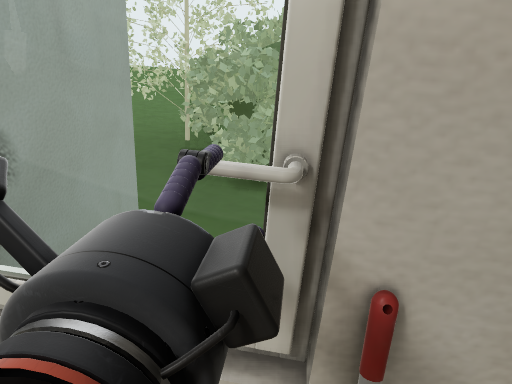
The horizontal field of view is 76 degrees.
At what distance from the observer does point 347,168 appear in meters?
0.33

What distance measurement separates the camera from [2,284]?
11.9 centimetres

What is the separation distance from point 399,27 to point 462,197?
16.4 centimetres

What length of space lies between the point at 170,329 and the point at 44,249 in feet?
0.22

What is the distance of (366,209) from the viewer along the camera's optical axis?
0.33m

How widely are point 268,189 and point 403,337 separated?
0.748 ft

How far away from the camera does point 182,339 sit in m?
0.11

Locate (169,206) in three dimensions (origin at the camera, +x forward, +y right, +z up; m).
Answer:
(0.158, -0.041, -0.007)

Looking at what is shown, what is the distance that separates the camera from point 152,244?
12.5 cm

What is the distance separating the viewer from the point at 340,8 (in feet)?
0.97

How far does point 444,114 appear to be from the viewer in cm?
28.6

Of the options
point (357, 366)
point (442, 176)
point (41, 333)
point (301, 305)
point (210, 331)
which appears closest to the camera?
point (41, 333)

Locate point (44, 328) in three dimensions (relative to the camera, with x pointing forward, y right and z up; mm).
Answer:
(98, -63, -40)

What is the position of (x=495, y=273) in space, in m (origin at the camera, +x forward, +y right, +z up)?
(0.333, 0.241, -0.082)

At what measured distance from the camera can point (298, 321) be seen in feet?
1.48

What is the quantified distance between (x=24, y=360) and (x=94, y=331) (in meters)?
0.02

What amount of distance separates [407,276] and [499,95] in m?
0.19

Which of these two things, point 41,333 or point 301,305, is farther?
point 301,305

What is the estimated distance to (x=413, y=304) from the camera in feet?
1.18

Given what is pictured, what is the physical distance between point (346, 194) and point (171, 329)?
25.2 cm

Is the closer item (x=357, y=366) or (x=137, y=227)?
(x=137, y=227)

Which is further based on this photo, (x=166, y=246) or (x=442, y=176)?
(x=442, y=176)

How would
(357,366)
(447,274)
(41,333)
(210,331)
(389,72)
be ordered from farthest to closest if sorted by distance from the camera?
(357,366) → (447,274) → (389,72) → (210,331) → (41,333)
